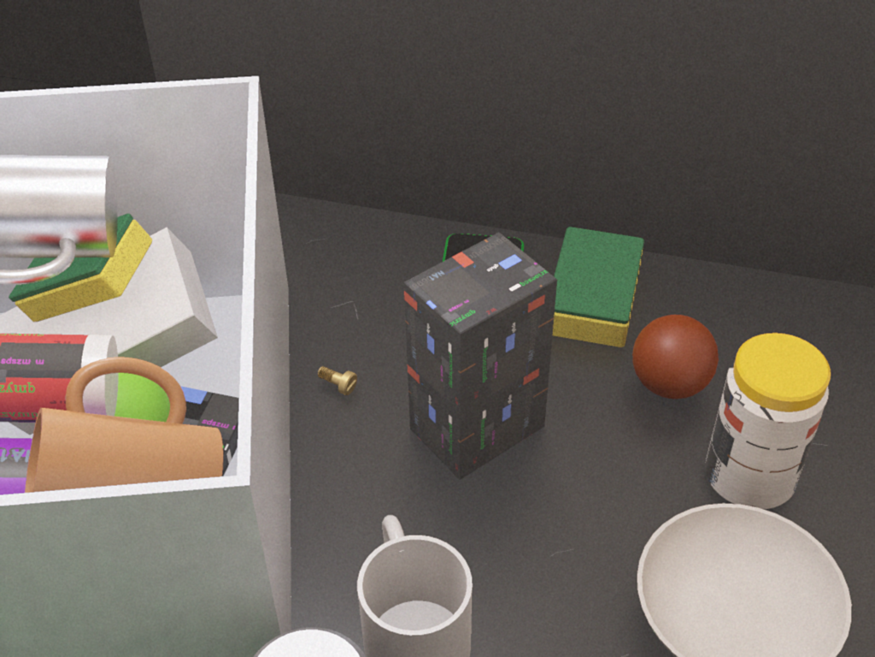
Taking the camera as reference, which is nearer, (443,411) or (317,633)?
(317,633)

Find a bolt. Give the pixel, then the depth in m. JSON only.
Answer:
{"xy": [339, 379], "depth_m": 0.927}

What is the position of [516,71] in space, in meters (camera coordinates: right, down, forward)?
(0.085, -0.276, 1.239)

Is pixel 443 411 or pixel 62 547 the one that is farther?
pixel 443 411

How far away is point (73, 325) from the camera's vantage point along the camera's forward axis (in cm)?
88.7

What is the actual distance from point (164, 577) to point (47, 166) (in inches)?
12.30

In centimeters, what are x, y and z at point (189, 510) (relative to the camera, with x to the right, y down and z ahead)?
(-13.1, 9.6, 61.0)

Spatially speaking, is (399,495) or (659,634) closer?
(659,634)

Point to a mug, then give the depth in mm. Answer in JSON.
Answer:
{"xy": [119, 440], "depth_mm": 671}

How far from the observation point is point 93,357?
0.75 meters

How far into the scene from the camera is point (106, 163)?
2.639 feet

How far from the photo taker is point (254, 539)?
2.080 feet

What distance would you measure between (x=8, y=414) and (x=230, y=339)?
25.2 centimetres

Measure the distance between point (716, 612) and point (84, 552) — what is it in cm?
42.1

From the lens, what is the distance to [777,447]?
793 mm

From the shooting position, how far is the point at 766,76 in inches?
46.04

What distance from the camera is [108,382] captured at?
2.507ft

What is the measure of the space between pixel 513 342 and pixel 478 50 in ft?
1.72

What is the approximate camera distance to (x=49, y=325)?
0.89 meters
